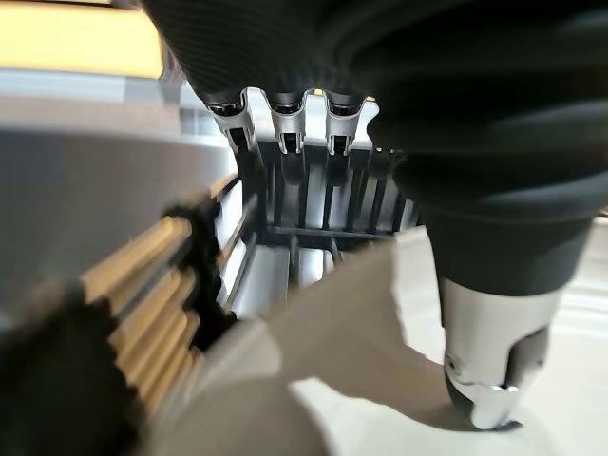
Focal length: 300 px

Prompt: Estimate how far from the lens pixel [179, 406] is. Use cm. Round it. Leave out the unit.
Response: 11

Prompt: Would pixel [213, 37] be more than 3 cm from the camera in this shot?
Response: Yes

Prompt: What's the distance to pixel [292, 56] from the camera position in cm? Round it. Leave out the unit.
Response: 6

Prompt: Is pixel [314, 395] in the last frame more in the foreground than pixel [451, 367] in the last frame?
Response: No

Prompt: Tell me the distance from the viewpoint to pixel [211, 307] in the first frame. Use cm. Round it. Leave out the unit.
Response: 12

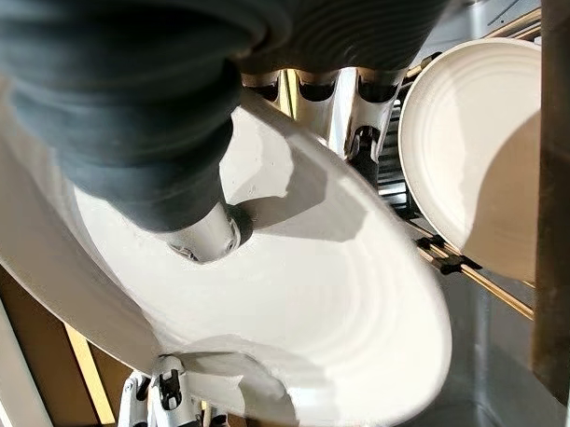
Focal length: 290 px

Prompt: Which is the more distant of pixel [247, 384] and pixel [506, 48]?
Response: pixel [506, 48]

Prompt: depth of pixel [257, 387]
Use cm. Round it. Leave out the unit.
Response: 15

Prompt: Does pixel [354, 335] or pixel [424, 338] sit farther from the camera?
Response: pixel [354, 335]

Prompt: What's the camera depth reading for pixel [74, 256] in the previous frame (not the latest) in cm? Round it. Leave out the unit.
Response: 15

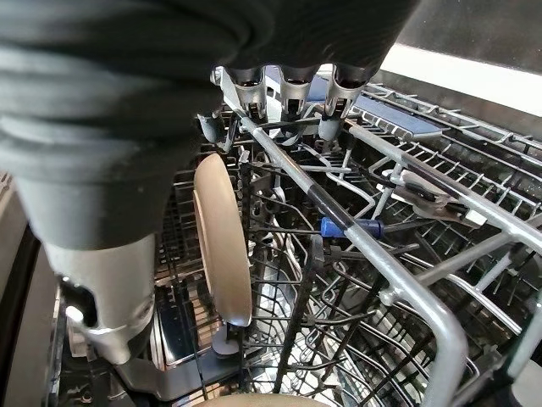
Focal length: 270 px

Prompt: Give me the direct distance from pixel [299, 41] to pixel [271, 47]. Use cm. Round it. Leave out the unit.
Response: 1

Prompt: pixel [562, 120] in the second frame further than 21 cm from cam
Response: No

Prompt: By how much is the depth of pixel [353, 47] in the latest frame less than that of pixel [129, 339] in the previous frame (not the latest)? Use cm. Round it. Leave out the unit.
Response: 9

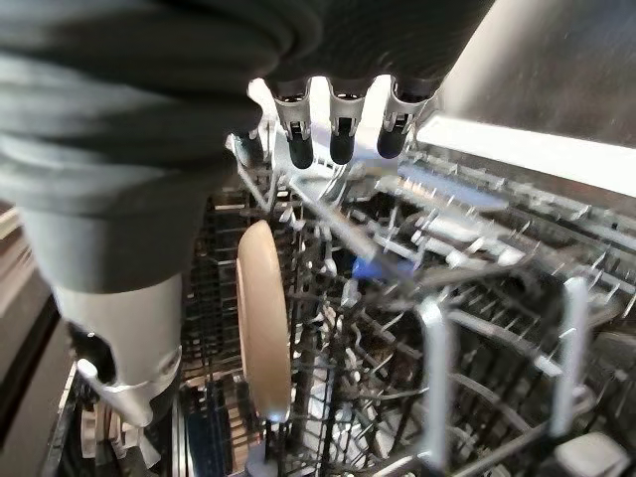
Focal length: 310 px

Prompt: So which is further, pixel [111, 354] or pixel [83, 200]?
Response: pixel [111, 354]

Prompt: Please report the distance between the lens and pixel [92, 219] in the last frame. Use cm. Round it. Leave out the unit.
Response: 5

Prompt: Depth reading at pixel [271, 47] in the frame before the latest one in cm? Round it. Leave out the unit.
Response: 7

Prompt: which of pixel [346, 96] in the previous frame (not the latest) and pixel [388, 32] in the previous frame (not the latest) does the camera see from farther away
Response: pixel [346, 96] in the previous frame (not the latest)

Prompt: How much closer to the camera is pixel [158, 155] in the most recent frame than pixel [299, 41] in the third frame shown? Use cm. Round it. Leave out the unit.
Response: 2

